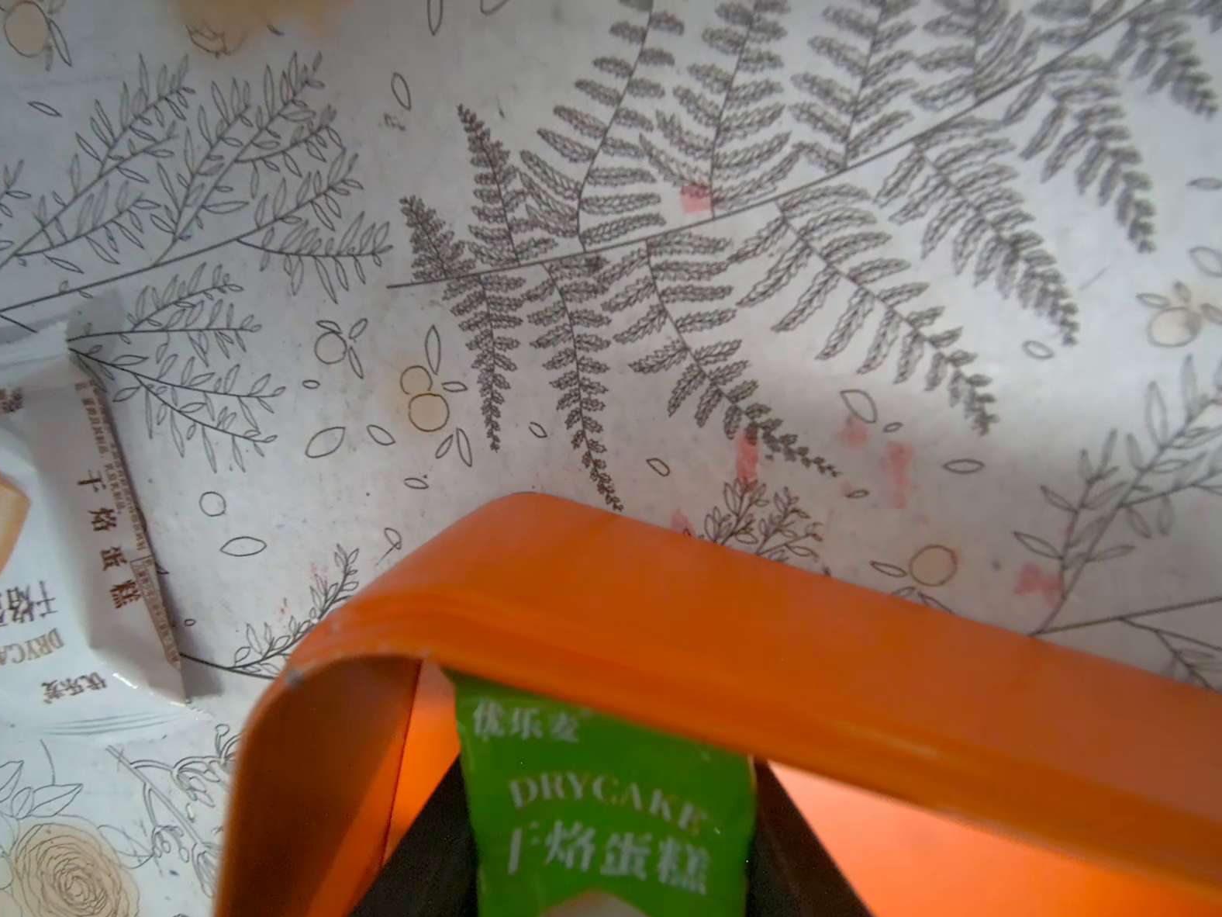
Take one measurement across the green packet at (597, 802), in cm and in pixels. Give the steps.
Actual span ≈ 3.8 cm
Edge pixels: (467, 802), (754, 802)
Span in pixels = 754 - 467 = 287 px
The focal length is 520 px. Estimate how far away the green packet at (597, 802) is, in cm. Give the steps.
Depth = focal length × actual span / span in pixels = 520 × 3.8 / 287 = 6.9 cm
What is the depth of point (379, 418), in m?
0.112
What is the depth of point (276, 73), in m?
0.103
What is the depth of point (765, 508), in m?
0.105
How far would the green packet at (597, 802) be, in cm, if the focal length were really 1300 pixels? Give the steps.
Depth = focal length × actual span / span in pixels = 1300 × 3.8 / 287 = 17.2 cm
